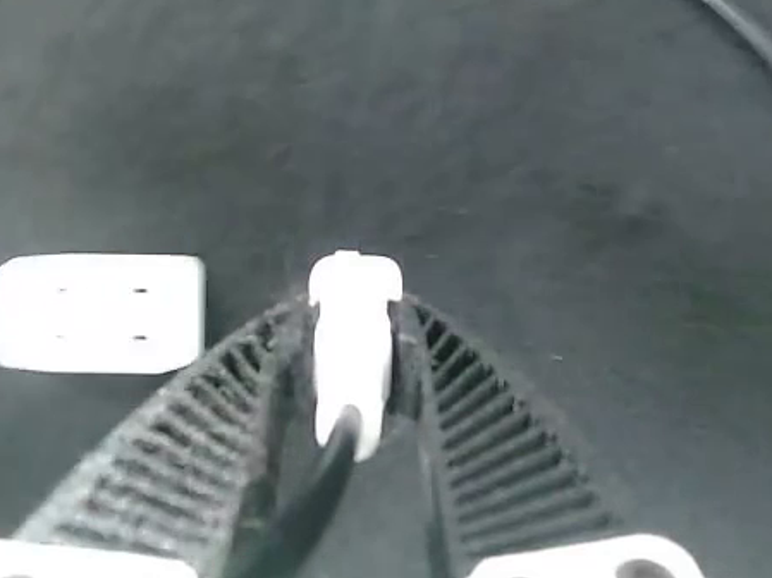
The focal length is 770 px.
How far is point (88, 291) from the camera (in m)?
0.195
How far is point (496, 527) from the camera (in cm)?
8.5
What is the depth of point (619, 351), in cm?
20.6
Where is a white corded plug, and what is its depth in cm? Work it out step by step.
Position in the image: (355, 360)
Edge pixels: (313, 356), (392, 356)
Size in the image = 392 - 313 = 79 px
Physical size ≈ 1.2 cm
Depth = focal length × physical size / size in the image = 770 × 1.2 / 79 = 11.7 cm
